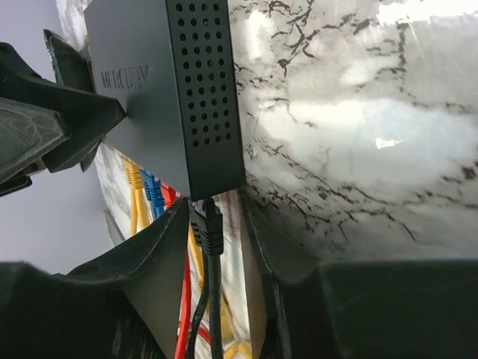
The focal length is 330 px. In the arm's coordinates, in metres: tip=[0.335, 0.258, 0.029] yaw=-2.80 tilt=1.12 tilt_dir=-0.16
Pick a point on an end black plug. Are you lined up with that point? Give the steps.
End black plug: pixel (208, 231)
Going straight down, the gripper lands at: (213, 205)
Gap right in the image ≈ 0.002 m
Gap up in the image ≈ -0.012 m
Image right, in the arm's axes = (cos(yaw), sin(yaw)) = (cos(-2.80), sin(-2.80)) = (-0.942, -0.335)
Image up, in the arm's axes = (-sin(yaw), cos(yaw)) = (0.335, -0.942)
Move = gap right × image right + gap up × image up = 0.002 × (-0.942, -0.335) + (-0.012) × (0.335, -0.942) = (-0.006, 0.011) m
New position = tip + move = (0.335, 0.258) + (-0.006, 0.011) = (0.329, 0.269) m
Distance to move = √((-0.006)² + 0.011²) = 0.013 m
Lined up (within 0.02 m)? 0.013 < 0.02, so yes
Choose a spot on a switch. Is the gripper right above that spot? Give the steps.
Switch: pixel (165, 59)
Going straight down, the gripper lands at: (213, 205)
Gap right in the image ≈ -0.007 m
Gap up in the image ≈ 0.063 m
Image right, in the arm's axes = (cos(yaw), sin(yaw)) = (cos(-2.80), sin(-2.80)) = (-0.942, -0.335)
Image up, in the arm's axes = (-sin(yaw), cos(yaw)) = (0.335, -0.942)
Move = gap right × image right + gap up × image up = -0.007 × (-0.942, -0.335) + 0.063 × (0.335, -0.942) = (0.028, -0.057) m
New position = tip + move = (0.335, 0.258) + (0.028, -0.057) = (0.363, 0.201) m
Distance to move = √(0.028² + (-0.057)²) = 0.064 m
Lined up (within 0.02 m)? 0.064 ≥ 0.02, so no
